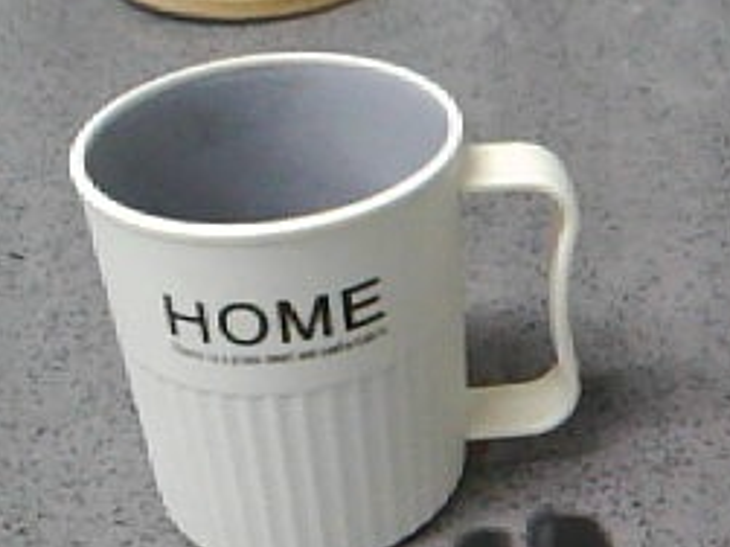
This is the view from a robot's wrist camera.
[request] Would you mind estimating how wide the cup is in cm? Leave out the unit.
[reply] 10.4
